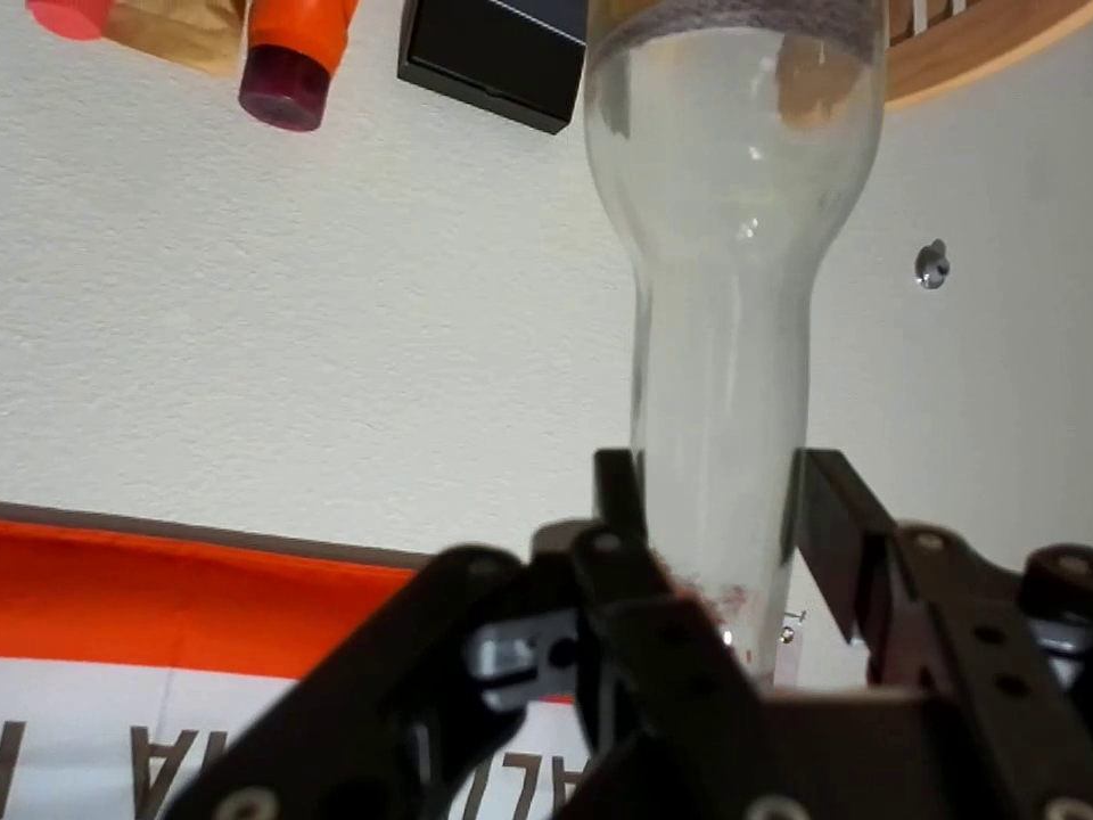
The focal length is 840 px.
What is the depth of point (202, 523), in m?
0.822
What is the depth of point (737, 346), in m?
0.166
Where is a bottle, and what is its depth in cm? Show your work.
Pixel: (286, 35)
Edges: (249, 55), (337, 67)
Span in pixels = √((337 − 249)² + (67 − 55)²) = 89 px
Physical span ≈ 7.2 cm
Depth = focal length × physical span ÷ span in pixels = 840 × 7.2 ÷ 89 = 68.0 cm
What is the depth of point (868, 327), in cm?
121.6
